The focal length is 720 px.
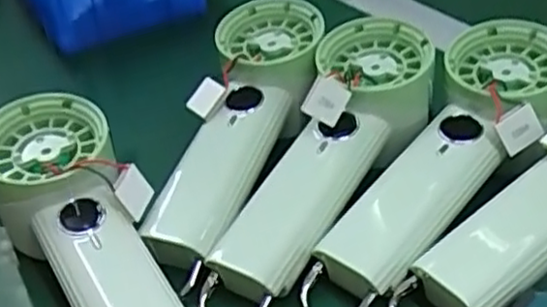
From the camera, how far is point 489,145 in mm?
357

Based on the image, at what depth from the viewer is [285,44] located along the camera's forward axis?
0.417 meters

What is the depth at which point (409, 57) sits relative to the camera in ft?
1.300

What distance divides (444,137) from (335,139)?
2.14 inches

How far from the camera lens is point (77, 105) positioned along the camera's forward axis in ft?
1.191

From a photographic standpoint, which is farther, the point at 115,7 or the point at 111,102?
the point at 111,102

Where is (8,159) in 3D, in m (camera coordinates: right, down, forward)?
(-0.129, 0.003, 0.350)

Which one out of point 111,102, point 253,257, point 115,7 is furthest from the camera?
point 111,102

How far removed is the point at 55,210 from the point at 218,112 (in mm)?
98

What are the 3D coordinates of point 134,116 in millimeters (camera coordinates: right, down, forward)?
(-128, -34, 660)

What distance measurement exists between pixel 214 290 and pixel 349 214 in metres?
0.073

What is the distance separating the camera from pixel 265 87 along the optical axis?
1.310ft

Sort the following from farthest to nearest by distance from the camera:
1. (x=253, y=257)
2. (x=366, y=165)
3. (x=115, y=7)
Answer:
(x=115, y=7) > (x=366, y=165) > (x=253, y=257)

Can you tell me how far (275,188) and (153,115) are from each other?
0.326 metres

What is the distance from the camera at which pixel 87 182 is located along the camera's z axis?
1.098 ft

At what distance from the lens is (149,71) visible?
1.923 feet

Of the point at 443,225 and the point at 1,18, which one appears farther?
the point at 1,18

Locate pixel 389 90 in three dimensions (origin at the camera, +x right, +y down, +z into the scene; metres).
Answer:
(0.060, -0.032, 0.373)

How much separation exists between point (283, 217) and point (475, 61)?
0.145 m

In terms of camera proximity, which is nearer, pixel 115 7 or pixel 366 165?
pixel 366 165

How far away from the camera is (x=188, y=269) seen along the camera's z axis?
34.4 cm

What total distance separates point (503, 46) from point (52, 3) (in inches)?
12.17

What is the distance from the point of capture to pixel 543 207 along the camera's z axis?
0.331m
